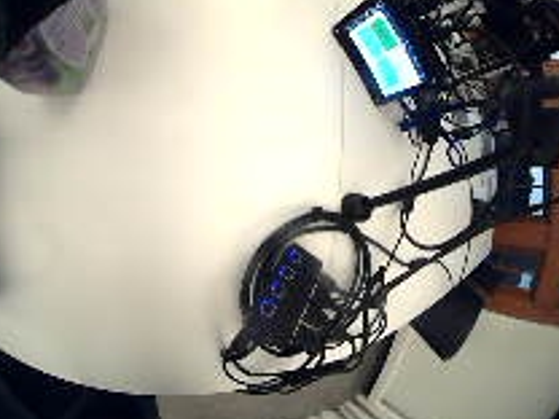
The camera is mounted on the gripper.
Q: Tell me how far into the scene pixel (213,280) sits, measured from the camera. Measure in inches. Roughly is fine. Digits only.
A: 7
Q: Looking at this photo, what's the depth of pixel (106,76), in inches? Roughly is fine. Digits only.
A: 5
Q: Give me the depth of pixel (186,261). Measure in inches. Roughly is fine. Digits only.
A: 7
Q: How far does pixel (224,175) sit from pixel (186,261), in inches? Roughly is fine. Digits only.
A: 3
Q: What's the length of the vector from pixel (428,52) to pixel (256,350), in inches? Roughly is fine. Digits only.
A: 14
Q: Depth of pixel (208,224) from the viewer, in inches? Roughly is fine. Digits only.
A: 7
